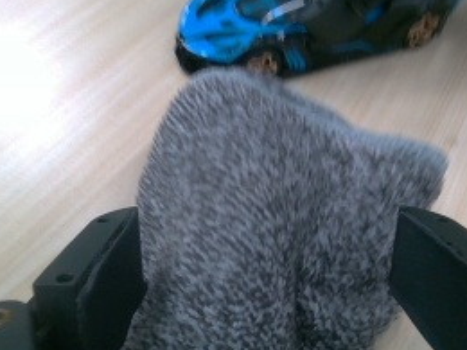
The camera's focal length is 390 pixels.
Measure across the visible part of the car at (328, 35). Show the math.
Actual size ≈ 13.4 cm
Edge pixels: (178, 35), (435, 35)
Size in the image = 435 − 178 = 257 px
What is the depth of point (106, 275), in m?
0.076
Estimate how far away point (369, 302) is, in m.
0.104
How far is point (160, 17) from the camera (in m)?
0.229
